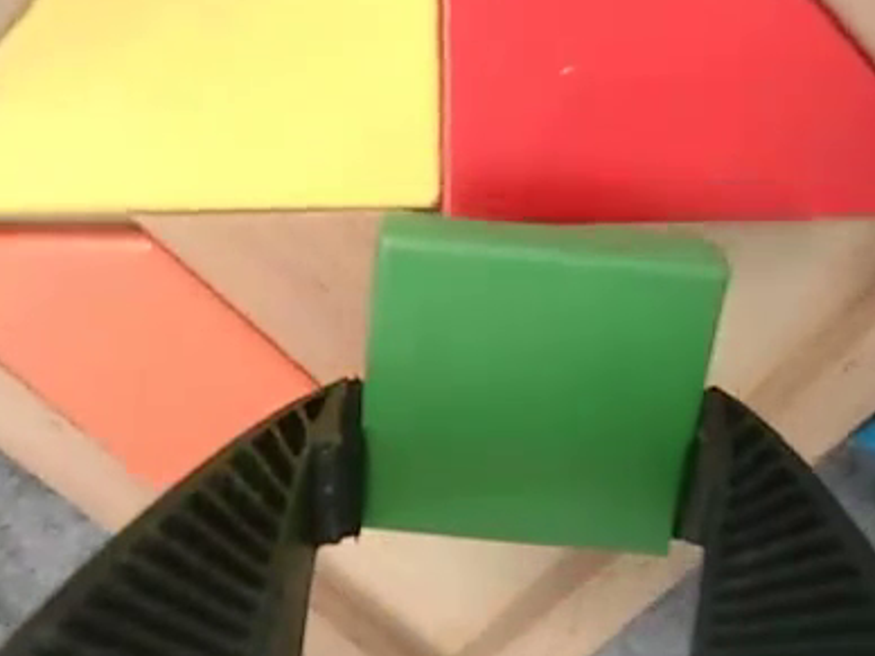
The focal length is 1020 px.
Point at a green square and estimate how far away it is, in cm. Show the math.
Pixel: (542, 384)
Opposite edges: (369, 368), (699, 397)
Apparent size = sqrt((699 - 369)^2 + (397 - 368)^2) = 331 px
True size: about 3.5 cm
Depth = focal length * true size / apparent size = 1020 * 3.5 / 331 = 10.8 cm
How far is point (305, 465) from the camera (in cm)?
10.5
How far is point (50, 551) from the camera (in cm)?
14.9
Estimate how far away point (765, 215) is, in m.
0.129
